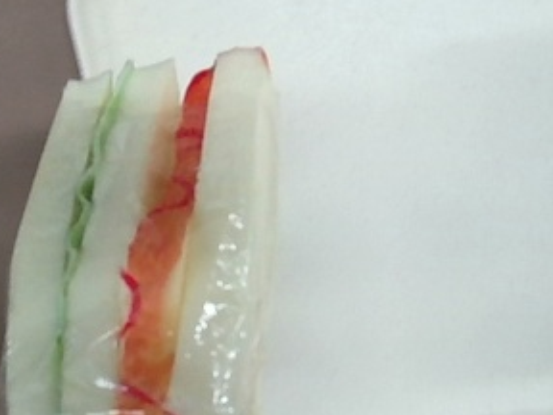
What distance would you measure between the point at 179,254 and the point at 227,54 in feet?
0.215

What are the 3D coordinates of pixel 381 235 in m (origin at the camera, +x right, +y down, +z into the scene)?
(0.046, 0.013, 0.336)

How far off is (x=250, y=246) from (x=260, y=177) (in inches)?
0.71

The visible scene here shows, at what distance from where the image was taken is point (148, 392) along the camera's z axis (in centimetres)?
12.3

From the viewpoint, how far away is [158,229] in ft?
0.471

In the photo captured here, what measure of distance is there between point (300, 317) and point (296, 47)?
123mm

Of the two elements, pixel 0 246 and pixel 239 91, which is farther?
pixel 0 246

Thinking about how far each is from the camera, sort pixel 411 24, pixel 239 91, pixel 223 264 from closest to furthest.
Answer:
pixel 223 264
pixel 239 91
pixel 411 24

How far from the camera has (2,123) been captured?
0.326 meters

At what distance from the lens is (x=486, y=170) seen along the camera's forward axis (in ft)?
1.074

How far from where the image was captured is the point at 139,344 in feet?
0.418

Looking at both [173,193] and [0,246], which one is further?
[0,246]

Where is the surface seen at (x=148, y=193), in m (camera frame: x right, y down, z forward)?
(-0.027, -0.003, 0.153)

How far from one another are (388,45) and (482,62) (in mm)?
39

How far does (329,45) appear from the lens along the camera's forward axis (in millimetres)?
313

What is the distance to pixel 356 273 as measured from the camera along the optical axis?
34.1cm

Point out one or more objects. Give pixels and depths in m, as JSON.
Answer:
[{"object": "sandwich", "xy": [143, 329], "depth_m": 0.129}]

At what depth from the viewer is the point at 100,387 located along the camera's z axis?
0.123 metres
